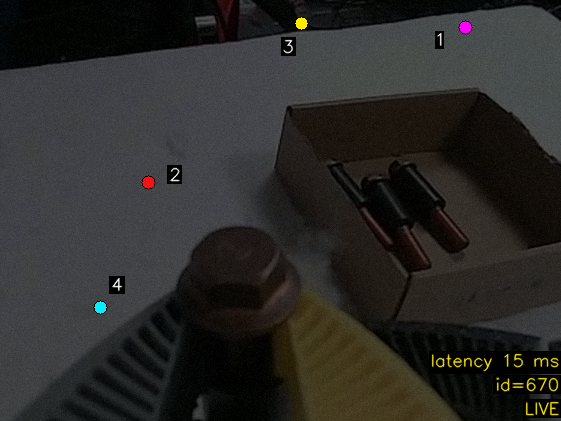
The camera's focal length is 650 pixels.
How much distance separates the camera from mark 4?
Estimated at 29.8 centimeters.
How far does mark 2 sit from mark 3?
roughly 158.7 centimeters
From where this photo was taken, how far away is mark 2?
Somewhere near 35.8 centimeters.
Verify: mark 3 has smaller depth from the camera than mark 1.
no
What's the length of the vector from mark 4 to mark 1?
Looks like 44.2 centimeters.
